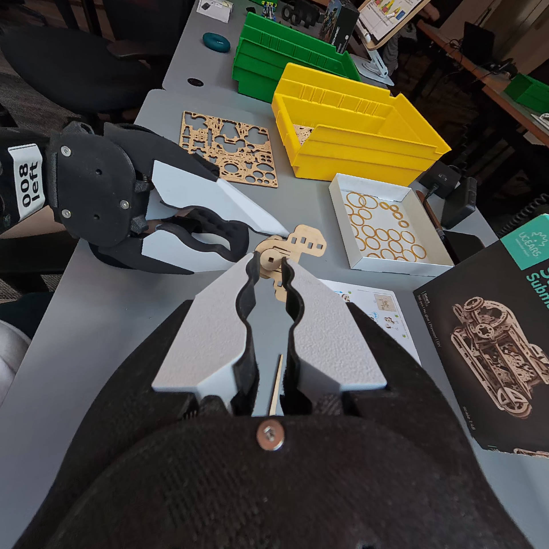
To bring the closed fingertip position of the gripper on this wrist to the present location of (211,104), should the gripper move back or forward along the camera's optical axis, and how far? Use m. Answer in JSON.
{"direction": "forward", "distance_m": 0.331}

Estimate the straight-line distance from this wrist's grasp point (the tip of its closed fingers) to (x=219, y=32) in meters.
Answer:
0.96

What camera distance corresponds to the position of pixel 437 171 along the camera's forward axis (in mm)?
541

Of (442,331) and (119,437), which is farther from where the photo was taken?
(442,331)

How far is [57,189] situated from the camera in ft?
0.49

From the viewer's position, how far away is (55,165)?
0.15m

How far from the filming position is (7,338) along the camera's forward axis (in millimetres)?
263

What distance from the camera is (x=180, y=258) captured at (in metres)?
0.17

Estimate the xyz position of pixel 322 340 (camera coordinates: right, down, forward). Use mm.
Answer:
(16, 22, 77)

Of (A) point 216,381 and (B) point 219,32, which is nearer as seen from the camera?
(A) point 216,381

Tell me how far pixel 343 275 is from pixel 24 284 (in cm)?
56.0

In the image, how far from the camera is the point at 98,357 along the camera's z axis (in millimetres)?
214

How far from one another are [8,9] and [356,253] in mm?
3146

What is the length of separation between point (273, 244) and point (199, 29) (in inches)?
36.73

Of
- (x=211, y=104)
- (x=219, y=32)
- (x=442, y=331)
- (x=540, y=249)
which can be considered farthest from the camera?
(x=219, y=32)

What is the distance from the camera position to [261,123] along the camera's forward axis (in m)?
0.50

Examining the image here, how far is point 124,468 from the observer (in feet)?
0.15

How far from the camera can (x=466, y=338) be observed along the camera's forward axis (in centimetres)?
27.8

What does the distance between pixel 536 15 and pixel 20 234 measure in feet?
29.59

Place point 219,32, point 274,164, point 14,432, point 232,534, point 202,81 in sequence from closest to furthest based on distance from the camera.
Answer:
point 232,534, point 14,432, point 274,164, point 202,81, point 219,32

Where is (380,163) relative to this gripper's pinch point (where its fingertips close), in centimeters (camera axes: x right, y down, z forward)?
(20.0, -19.4, 27.9)

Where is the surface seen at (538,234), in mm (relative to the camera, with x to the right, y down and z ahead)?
(254, -39, 221)

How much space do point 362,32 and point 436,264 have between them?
3.146 feet

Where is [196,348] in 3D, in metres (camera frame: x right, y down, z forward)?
(-0.025, 0.024, 0.075)

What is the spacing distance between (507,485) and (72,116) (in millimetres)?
2143

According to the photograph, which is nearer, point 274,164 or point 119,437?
point 119,437

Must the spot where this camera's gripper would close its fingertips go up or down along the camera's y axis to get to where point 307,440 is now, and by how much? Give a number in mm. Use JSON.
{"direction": "down", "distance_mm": 49}
